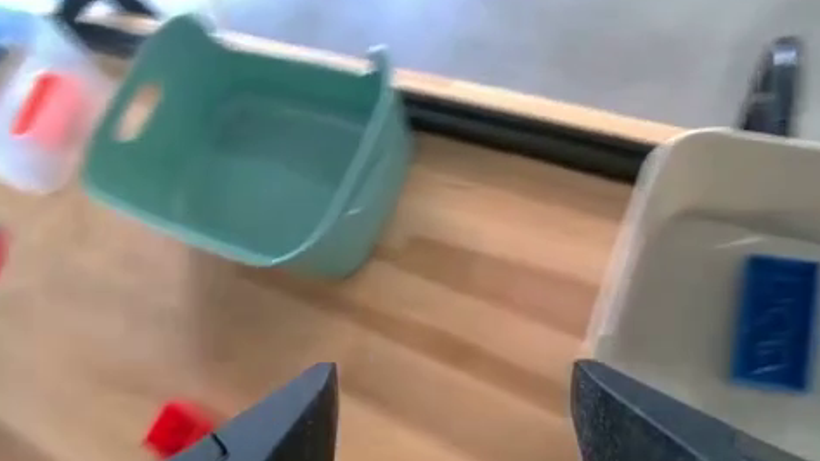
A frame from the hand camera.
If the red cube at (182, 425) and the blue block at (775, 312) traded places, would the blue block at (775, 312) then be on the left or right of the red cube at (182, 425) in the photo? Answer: left
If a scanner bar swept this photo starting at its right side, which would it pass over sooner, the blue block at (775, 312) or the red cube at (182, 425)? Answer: the blue block
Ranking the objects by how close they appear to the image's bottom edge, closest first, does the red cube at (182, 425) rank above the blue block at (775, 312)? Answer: yes
